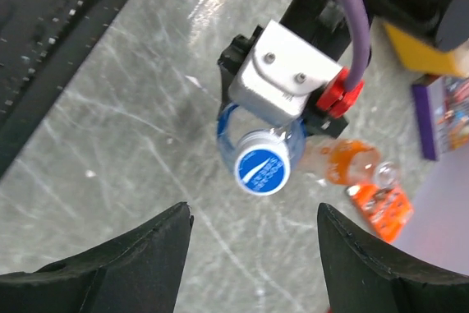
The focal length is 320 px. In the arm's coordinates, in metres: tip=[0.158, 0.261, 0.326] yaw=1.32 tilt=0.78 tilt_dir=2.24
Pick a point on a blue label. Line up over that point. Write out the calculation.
Blue label: at (260, 168)
Going straight down, the gripper lands at: (133, 125)
Error right in the image ~ 0.016 m
Error up in the image ~ 0.012 m, ignoring height (the point only appears below the landing spot because of the viewpoint)
Image right, in the arm's axes = (cos(yaw), sin(yaw)) = (cos(1.32), sin(1.32)) = (0.248, 0.969)
Image up, in the arm's axes = (-sin(yaw), cos(yaw)) = (-0.969, 0.248)
Move = error right * image right + error up * image up = 0.016 * (0.248, 0.969) + 0.012 * (-0.969, 0.248) = (-0.008, 0.018) m
New position = tip + move = (0.158, 0.261) + (-0.008, 0.018) = (0.150, 0.279) m
Length of the move = sqrt((-0.008)**2 + 0.018**2) = 0.01970 m
Lined up to begin with (within 0.02 m)? 0.01970 < 0.02, so yes
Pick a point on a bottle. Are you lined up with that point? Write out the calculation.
Bottle: at (346, 162)
Going straight down, the gripper lands at: (133, 125)
Error right in the image ~ 0.202 m
Error up in the image ~ -0.036 m
Image right, in the arm's axes = (cos(yaw), sin(yaw)) = (cos(1.32), sin(1.32)) = (0.248, 0.969)
Image up, in the arm's axes = (-sin(yaw), cos(yaw)) = (-0.969, 0.248)
Move = error right * image right + error up * image up = 0.202 * (0.248, 0.969) + (-0.036) * (-0.969, 0.248) = (0.085, 0.187) m
New position = tip + move = (0.158, 0.261) + (0.085, 0.187) = (0.243, 0.448) m
Length of the move = sqrt(0.085**2 + 0.187**2) = 0.205 m
Lined up (within 0.02 m)? 0.205 >= 0.02, so no
